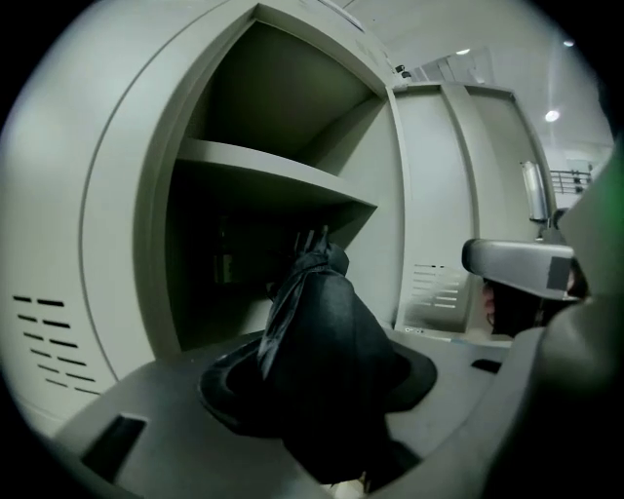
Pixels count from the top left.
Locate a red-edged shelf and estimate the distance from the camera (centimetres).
Red-edged shelf not visible
At which pixel can you see the inner shelf, and how far away, in centimetres?
[273, 167], 12.6 centimetres
What is the depth value of the spot at pixel [305, 177] (centimetres)? Leave out the unit.
14.7
